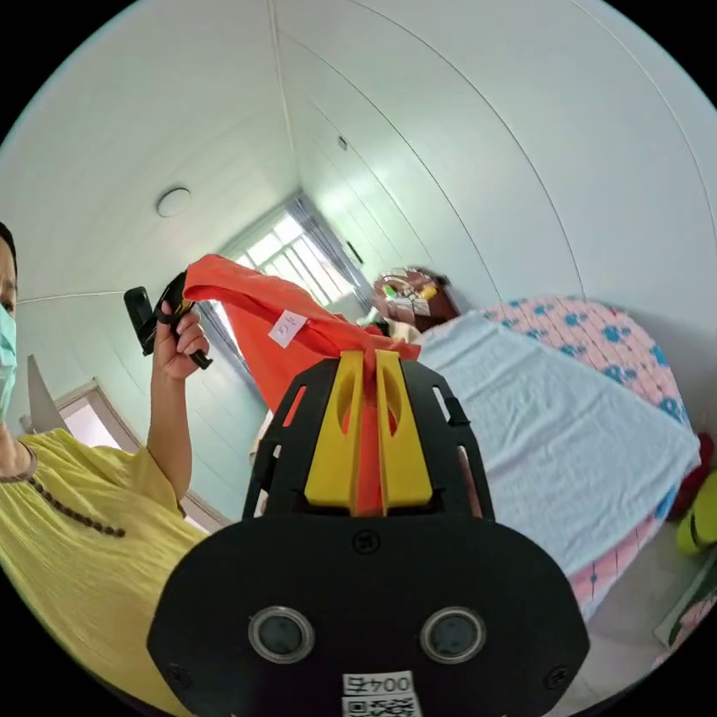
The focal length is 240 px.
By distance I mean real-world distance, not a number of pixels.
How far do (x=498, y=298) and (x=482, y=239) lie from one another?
32.6 cm

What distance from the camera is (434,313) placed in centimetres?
163.1

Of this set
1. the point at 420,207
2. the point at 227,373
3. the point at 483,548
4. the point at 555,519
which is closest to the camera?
the point at 483,548

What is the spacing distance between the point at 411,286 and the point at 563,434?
1.804m

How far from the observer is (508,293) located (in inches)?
39.65

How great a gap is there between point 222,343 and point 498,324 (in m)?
4.182

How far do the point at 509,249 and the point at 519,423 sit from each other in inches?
30.40

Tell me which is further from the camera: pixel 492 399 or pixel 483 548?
pixel 492 399

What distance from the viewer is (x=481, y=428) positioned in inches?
21.45

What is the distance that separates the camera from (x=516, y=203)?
653 millimetres

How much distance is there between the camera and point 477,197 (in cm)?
81.6

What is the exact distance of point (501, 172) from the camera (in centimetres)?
61.4

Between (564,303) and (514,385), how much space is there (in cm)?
44.1

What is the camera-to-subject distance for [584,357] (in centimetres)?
45.8

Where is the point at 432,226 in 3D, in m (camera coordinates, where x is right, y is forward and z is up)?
(0.437, 1.280, 0.801)

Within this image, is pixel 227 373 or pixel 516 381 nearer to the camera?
pixel 516 381

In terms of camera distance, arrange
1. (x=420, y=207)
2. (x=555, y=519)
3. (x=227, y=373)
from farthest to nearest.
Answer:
(x=227, y=373), (x=420, y=207), (x=555, y=519)

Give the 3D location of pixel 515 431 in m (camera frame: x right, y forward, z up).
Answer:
(0.366, 0.467, -0.170)

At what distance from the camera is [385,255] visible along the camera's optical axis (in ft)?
7.455

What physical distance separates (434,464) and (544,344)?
778 mm

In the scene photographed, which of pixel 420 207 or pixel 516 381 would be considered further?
pixel 420 207

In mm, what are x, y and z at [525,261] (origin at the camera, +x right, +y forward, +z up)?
(689, 794, 407)

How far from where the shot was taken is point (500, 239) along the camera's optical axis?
859 millimetres
